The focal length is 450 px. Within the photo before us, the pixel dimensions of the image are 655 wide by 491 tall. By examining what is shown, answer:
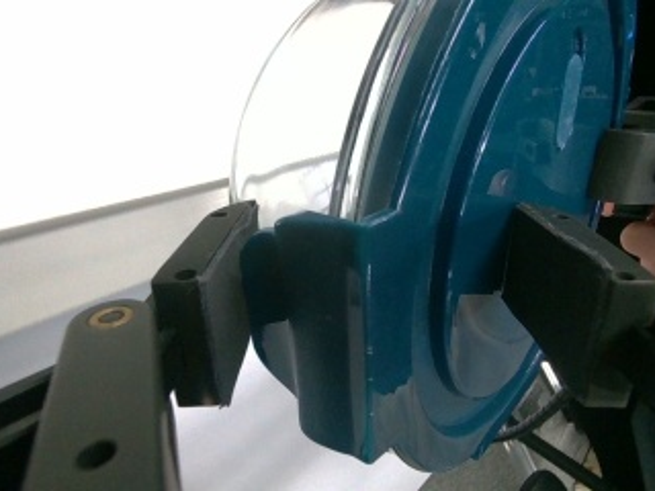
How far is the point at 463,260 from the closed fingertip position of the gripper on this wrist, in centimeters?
2.0

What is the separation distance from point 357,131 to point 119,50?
1.223 ft

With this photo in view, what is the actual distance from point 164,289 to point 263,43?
46.2 centimetres

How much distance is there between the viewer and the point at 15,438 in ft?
0.22

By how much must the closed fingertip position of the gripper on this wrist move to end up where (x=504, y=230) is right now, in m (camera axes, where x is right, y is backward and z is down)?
(0.028, 0.000, -0.006)

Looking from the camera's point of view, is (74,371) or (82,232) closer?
(74,371)

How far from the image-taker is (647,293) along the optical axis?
0.239 ft

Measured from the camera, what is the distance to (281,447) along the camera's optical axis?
1.226 ft

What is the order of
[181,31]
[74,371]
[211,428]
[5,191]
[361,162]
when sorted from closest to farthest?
[74,371] → [361,162] → [5,191] → [211,428] → [181,31]

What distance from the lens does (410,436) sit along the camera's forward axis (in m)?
0.10

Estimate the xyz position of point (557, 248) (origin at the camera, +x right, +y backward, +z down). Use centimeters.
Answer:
(4.8, -9.0, 0.1)

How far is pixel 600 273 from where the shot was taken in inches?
3.02

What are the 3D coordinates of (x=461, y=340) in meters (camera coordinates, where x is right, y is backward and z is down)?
(0.035, -0.115, 0.025)

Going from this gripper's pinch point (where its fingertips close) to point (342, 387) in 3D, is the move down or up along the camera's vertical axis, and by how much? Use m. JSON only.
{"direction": "down", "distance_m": 0.026}

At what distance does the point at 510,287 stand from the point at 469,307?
0.01 metres

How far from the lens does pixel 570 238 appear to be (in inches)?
3.43

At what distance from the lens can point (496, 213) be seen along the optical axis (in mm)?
104

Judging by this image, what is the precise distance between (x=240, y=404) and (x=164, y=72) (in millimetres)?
294

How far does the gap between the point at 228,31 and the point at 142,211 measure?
221 mm

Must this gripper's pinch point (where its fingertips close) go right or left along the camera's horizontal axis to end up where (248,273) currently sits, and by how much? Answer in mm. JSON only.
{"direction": "left", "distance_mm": 34}

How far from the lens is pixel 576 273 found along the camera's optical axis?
0.08 meters

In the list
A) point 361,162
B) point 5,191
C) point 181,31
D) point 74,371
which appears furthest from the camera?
point 181,31

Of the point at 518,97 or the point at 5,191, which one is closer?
the point at 518,97

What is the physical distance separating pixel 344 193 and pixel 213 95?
1.239 feet

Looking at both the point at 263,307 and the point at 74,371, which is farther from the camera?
the point at 263,307

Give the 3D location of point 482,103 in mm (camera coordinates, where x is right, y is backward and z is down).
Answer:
(32, -90, -30)

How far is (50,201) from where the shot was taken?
1.046 feet
